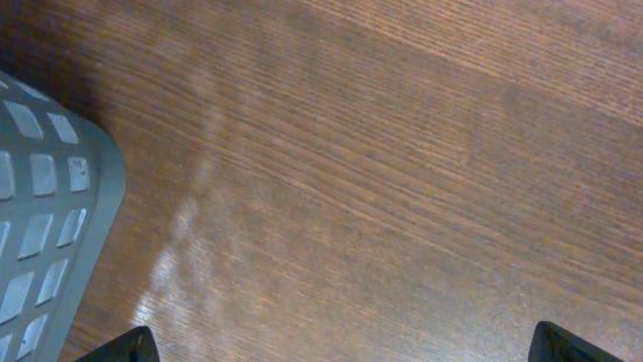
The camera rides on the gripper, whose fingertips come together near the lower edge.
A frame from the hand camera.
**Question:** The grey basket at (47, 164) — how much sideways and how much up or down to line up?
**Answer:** Roughly 140mm left and 14mm up.

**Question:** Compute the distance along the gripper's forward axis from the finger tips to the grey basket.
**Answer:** Around 98mm to go.

